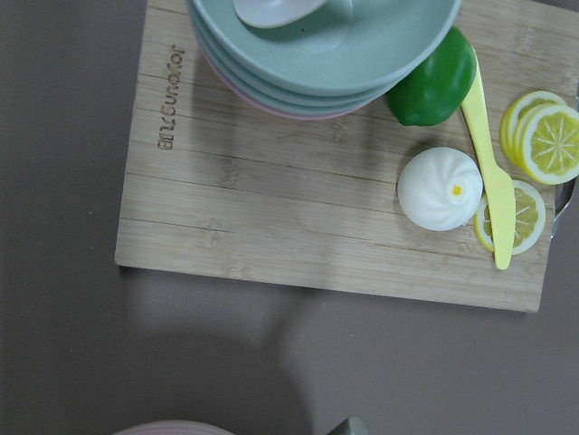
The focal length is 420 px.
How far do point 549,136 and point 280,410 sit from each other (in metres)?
0.295

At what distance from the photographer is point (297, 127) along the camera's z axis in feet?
0.984

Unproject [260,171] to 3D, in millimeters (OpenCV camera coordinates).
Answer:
(-22, -32, 299)

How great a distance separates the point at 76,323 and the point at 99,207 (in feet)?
0.284

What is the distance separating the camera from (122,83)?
296mm

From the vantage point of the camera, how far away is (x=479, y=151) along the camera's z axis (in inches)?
12.47

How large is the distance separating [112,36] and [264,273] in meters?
0.199

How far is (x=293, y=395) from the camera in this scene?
0.333 meters

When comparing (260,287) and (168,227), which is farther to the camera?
(260,287)

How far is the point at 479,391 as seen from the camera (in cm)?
35.5

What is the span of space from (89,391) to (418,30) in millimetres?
327

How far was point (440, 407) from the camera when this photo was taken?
35.1cm

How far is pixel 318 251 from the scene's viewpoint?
0.310m

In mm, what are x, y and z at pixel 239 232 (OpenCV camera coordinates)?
(-37, 12, 301)

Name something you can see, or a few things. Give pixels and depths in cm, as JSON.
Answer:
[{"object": "wooden board", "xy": [298, 218], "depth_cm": 30.6}]

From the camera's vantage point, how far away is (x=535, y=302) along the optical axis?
1.118 ft

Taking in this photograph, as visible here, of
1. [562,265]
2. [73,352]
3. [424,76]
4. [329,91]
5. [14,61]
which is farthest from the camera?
[562,265]

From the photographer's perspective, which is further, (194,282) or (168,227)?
(194,282)
